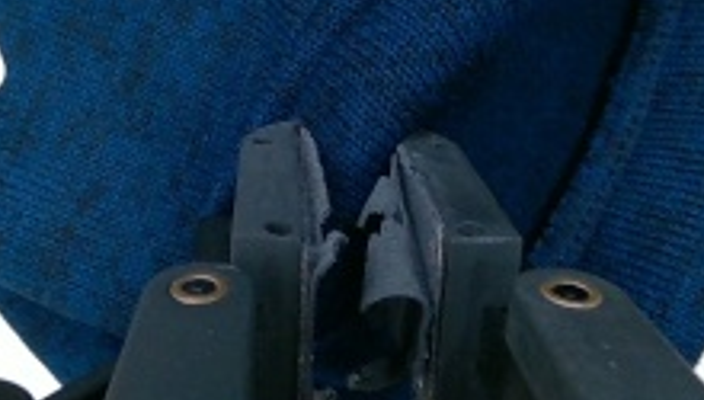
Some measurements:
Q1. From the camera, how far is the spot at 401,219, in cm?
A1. 9.6 cm.

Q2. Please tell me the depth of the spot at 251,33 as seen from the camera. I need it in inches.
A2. 4.8 in.

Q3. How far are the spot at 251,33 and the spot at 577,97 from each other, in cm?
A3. 6.1 cm.

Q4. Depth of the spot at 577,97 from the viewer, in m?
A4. 0.130 m.

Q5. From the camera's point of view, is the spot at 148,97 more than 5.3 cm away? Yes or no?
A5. Yes.

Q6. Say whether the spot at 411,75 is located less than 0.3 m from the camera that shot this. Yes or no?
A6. Yes.

